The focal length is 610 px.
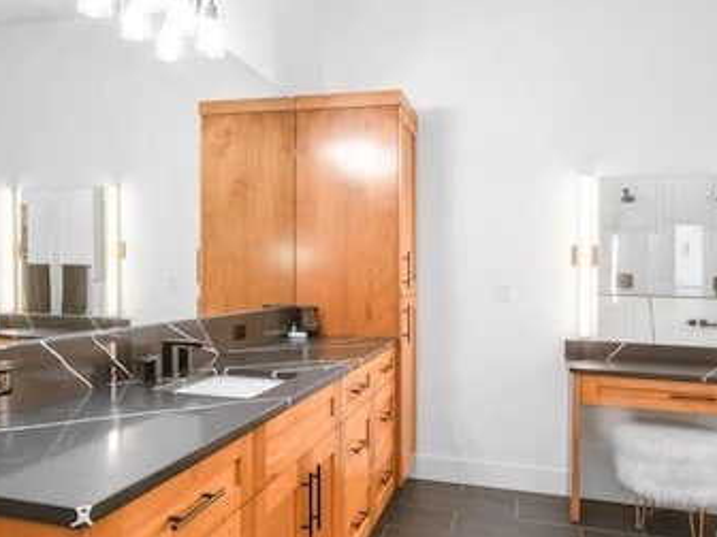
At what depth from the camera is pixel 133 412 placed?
5.44 ft

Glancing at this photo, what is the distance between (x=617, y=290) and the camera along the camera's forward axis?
3403 mm

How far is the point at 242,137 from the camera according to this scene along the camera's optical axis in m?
2.92

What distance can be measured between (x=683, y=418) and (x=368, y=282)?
1.86 metres

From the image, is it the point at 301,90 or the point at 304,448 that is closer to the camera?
the point at 304,448

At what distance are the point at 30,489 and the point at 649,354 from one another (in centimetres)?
312

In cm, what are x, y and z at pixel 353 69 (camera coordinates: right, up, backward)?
(-4, 125, -371)

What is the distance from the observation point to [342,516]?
242 cm

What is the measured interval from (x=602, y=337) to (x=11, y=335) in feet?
9.49

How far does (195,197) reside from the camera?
2545mm

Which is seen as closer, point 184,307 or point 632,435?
point 184,307

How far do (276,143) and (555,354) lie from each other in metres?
1.94

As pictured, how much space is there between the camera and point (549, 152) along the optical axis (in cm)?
345

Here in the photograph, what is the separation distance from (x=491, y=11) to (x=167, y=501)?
3196 mm

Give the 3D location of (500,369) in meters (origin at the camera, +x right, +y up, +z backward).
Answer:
(0.81, -0.57, -3.56)

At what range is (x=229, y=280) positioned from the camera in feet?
9.28

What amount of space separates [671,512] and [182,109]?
126 inches

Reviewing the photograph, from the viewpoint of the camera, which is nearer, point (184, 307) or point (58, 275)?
point (58, 275)

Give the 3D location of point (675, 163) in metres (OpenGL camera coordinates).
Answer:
(1.72, 0.58, -3.31)

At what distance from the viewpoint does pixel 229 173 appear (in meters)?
2.82

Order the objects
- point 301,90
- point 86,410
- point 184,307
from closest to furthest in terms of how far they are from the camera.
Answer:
point 86,410 → point 184,307 → point 301,90

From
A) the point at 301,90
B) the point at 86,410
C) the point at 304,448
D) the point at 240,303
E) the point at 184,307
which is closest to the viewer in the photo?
the point at 86,410

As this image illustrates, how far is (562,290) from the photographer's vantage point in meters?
3.46
